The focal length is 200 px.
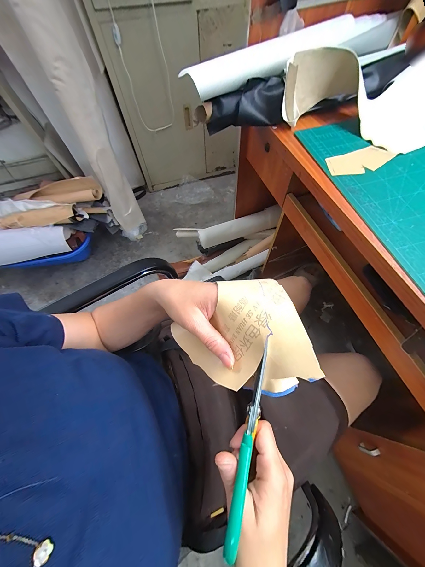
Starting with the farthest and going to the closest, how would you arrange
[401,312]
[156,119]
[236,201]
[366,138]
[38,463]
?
[156,119], [236,201], [366,138], [401,312], [38,463]

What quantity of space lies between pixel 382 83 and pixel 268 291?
690 millimetres

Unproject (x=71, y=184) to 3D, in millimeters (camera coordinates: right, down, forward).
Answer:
(-710, -498, 1010)

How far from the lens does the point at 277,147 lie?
50.3 centimetres

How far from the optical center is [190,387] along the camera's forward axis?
0.335 metres

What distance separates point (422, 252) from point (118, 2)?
128.9 centimetres

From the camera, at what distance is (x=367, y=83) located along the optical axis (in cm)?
48.4

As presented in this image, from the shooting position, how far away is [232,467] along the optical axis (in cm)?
17.2

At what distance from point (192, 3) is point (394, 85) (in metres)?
0.934

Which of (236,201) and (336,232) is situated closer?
(336,232)

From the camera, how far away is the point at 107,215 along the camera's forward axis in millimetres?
1089

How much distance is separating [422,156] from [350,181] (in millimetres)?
179

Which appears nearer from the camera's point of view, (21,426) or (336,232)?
(21,426)

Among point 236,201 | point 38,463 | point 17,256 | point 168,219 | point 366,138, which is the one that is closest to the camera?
point 38,463

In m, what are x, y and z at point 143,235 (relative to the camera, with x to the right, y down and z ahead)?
(-0.439, -0.303, 1.276)

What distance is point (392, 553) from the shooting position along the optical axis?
0.528m

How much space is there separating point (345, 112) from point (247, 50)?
282mm

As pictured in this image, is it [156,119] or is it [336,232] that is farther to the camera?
[156,119]

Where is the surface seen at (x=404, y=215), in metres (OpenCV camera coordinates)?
(0.339, -0.120, 0.355)

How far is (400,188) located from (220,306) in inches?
17.65

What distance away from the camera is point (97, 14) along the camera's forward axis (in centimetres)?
78.1

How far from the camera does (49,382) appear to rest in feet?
0.646

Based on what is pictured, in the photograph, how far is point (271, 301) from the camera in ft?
0.619
